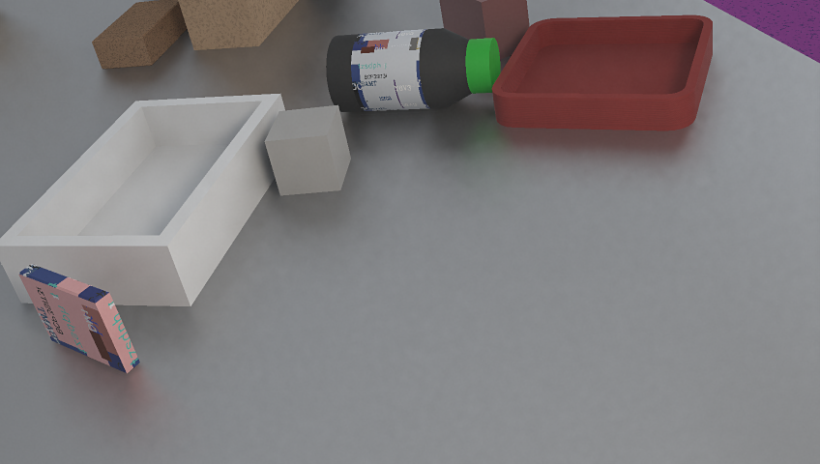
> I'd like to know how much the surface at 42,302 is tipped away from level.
90 deg
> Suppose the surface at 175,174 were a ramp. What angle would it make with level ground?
0 deg
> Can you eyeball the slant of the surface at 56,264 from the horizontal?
90 deg
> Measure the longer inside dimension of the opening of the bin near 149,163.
5.0 in
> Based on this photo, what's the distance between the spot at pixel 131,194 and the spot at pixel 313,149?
4.2 in
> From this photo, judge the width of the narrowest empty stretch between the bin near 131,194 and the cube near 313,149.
0.2 in
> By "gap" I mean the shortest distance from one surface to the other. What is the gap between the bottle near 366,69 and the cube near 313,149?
1.5 in
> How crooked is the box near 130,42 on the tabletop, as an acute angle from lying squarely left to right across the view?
78 deg
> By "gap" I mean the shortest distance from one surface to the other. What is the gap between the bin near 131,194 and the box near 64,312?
0.8 in
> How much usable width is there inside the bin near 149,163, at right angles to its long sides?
3.0 in
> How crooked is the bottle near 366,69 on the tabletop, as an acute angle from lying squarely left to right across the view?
14 deg
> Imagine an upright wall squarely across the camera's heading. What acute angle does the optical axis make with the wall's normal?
33 deg
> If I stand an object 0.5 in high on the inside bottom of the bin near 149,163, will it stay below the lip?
Yes
